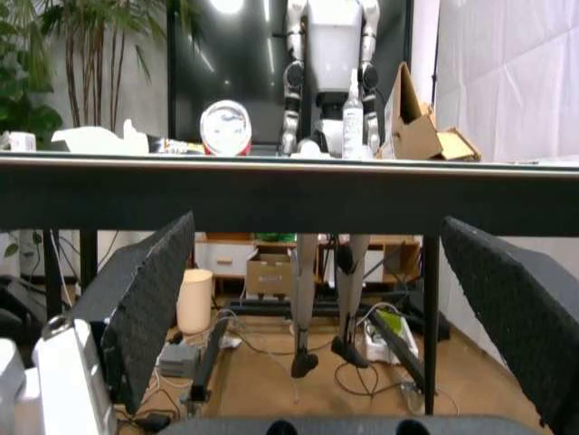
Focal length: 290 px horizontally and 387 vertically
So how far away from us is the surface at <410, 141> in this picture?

Estimated at 0.30 m.

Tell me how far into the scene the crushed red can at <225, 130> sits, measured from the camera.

Its depth is about 0.31 m.

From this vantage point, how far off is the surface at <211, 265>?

The surface at <211, 265> sits about 2.29 m away.

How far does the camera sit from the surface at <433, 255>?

Looks like 0.95 m.

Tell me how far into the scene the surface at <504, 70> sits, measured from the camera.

Around 1.46 m.

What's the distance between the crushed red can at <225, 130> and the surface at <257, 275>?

My estimate is 1.84 m.

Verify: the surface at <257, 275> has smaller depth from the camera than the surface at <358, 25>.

No

